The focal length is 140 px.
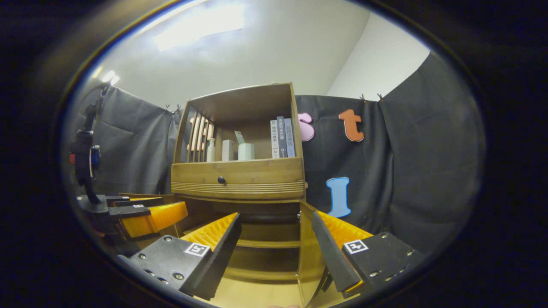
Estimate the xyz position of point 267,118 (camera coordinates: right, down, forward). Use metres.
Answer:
(-0.049, -0.299, 0.917)

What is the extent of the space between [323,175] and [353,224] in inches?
17.16

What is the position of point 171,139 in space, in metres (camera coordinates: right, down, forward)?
(-0.840, -0.160, 0.889)

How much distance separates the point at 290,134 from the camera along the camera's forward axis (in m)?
0.689

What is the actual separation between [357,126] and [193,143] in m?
1.172

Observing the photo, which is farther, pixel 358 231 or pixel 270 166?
pixel 270 166

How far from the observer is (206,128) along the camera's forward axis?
2.960 feet

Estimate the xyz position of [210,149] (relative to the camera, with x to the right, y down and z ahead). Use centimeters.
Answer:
(-36.3, -4.6, 72.0)

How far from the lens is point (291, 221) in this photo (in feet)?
2.424

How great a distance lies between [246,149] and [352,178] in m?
0.680

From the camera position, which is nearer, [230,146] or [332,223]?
[332,223]

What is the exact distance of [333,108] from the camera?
0.986 meters

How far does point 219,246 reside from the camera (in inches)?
3.03

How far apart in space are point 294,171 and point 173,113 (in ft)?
4.212

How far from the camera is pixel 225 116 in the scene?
872 millimetres

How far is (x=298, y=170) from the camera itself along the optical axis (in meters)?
0.444

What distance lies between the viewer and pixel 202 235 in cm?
8.7

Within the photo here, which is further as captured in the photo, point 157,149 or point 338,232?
point 157,149

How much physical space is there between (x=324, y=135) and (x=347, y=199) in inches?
19.87

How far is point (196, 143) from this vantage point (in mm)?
731

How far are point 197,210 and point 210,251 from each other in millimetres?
741

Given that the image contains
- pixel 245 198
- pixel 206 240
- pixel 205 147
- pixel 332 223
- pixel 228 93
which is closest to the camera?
pixel 206 240

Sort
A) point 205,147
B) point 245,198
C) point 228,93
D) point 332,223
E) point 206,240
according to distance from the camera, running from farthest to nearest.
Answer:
point 205,147
point 228,93
point 245,198
point 332,223
point 206,240
